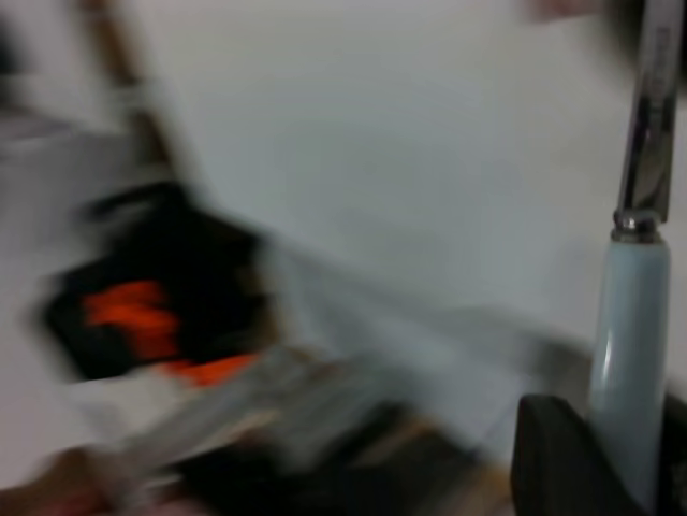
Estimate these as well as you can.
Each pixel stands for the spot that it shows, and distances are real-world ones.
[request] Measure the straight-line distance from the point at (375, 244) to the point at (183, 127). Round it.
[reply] My estimate is 35 cm.
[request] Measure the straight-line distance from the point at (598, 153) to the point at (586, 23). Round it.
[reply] My estimate is 7 cm.
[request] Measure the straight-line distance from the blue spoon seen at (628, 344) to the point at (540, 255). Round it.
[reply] My estimate is 35 cm.
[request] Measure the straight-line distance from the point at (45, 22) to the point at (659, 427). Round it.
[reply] My estimate is 126 cm.
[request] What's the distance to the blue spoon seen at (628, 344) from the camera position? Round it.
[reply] It's 12 cm away.
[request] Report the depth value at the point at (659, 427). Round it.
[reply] 11 cm or so.
